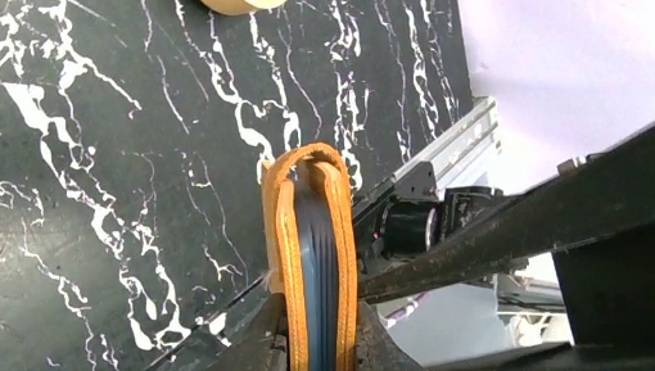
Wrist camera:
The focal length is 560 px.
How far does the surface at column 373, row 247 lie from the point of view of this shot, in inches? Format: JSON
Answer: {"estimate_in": 21.7}
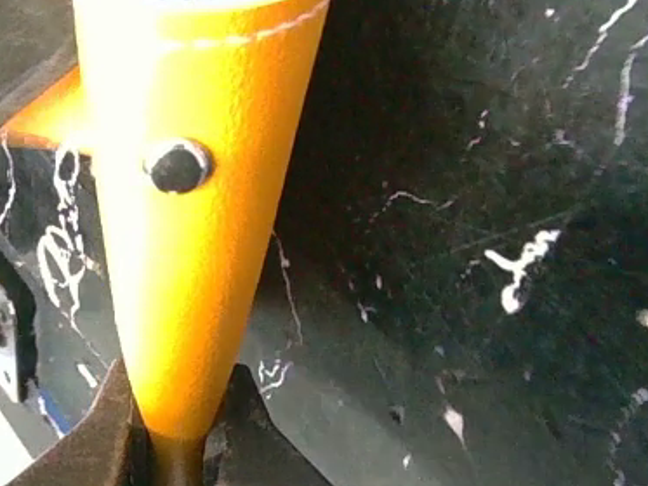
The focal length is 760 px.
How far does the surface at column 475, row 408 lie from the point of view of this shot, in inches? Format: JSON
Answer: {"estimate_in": 5.1}
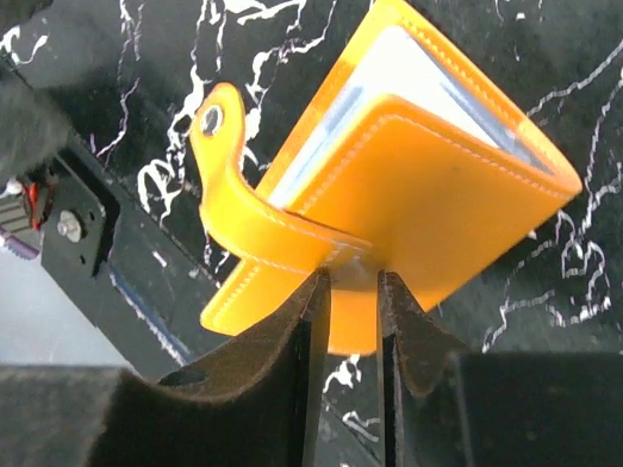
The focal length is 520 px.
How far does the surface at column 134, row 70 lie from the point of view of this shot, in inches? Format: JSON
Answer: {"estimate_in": 10.0}
